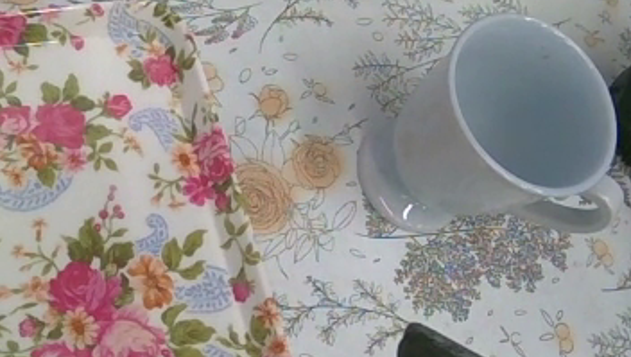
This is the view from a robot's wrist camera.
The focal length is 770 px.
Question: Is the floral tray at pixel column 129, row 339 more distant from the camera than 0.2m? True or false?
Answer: true

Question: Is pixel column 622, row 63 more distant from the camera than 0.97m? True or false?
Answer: false

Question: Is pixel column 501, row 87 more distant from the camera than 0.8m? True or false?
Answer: false

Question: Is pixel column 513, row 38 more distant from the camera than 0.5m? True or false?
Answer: false

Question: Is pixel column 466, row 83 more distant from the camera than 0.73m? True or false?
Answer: false

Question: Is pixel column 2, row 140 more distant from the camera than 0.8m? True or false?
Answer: false

